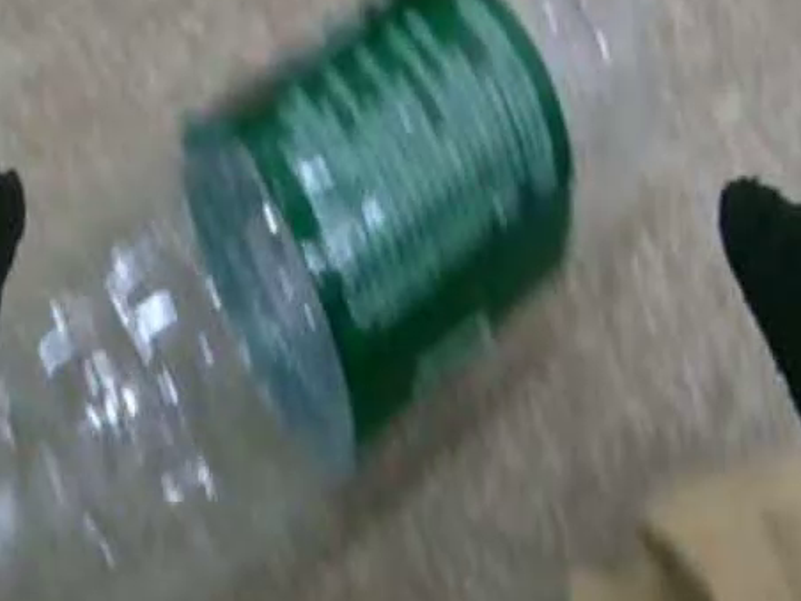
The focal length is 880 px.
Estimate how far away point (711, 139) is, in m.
0.233
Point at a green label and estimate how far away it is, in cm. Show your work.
Position in the image: (408, 148)
Edge pixels: (305, 266), (553, 89)
Size in pixels = sqrt((553 - 305)^2 + (266 - 89)^2) = 305 px
True size: about 5.4 cm
Distance = focal length * true size / size in pixels = 880 * 5.4 / 305 = 15.6 cm
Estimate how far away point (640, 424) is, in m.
0.195
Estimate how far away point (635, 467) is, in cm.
19.1
